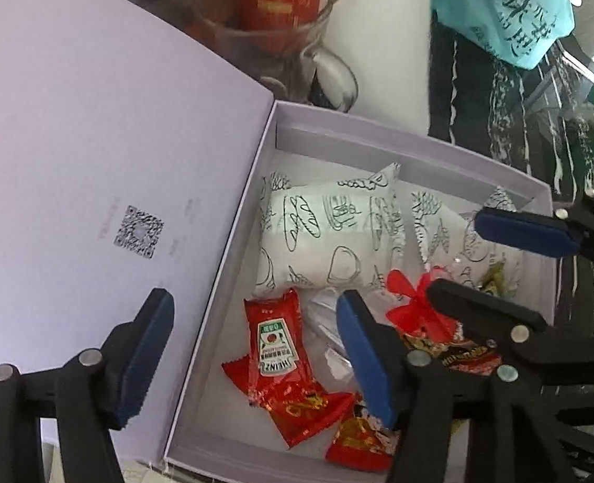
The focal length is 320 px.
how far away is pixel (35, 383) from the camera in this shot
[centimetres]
6.0 cm

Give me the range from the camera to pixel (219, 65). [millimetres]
181 mm

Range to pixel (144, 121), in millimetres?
145 mm

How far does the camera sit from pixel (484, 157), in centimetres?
20.7 cm

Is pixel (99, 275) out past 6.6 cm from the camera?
Yes

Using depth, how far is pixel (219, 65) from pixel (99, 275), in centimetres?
14.7 cm

